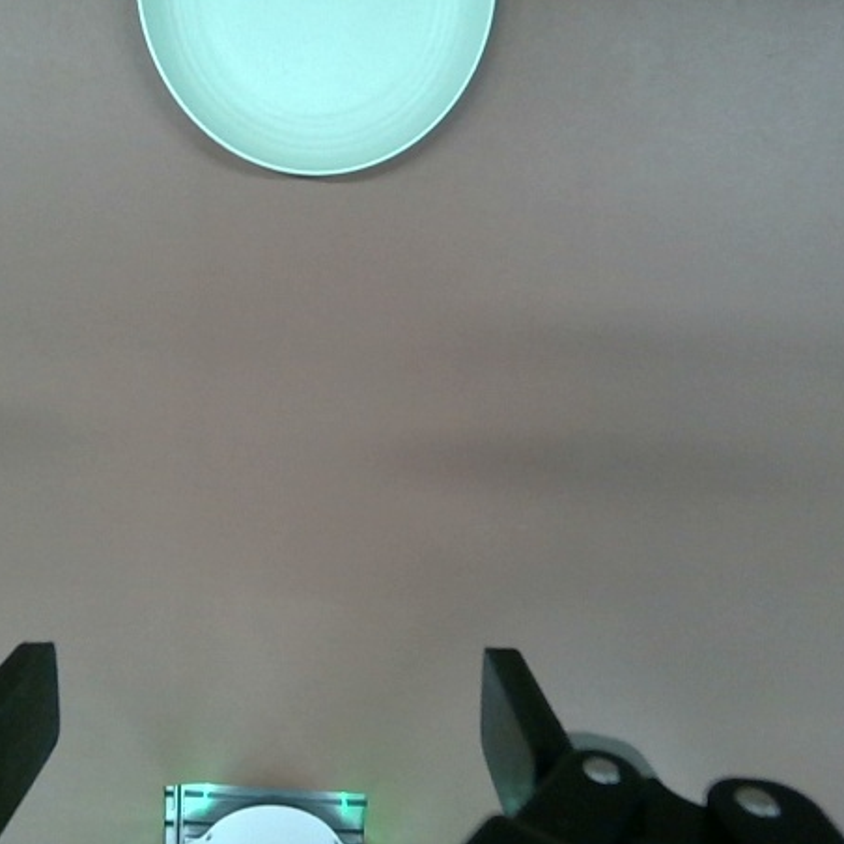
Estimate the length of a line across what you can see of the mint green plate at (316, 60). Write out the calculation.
Actual span: about 20.9 cm
Edges: (155, 62), (477, 62)
Apparent span = 477 - 155 = 322 px
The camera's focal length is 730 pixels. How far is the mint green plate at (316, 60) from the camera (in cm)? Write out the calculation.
Depth = focal length * actual span / apparent span = 730 * 20.9 / 322 = 47.4 cm
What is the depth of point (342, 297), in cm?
53.5
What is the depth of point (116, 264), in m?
0.53
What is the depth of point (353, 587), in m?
0.61
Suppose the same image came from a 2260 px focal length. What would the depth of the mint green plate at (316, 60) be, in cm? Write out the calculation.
Depth = focal length * actual span / apparent span = 2260 * 20.9 / 322 = 146.7 cm
